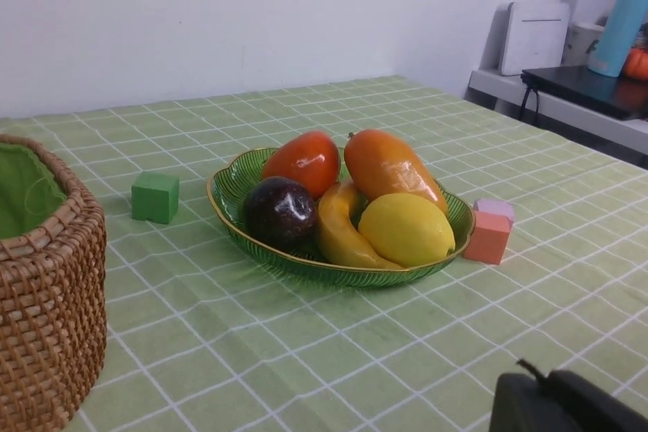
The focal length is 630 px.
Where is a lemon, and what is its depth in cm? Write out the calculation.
Pixel: (404, 228)
Edges: (379, 196), (435, 262)
Size in pixels = sqrt((435 - 379)**2 + (262 - 196)**2) = 87 px
Actual size ~ 7.5 cm
Distance = focal length * actual size / size in pixels = 630 * 7.5 / 87 = 54.3 cm
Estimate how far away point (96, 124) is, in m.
0.767
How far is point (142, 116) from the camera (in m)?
0.810
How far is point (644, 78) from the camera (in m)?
1.333
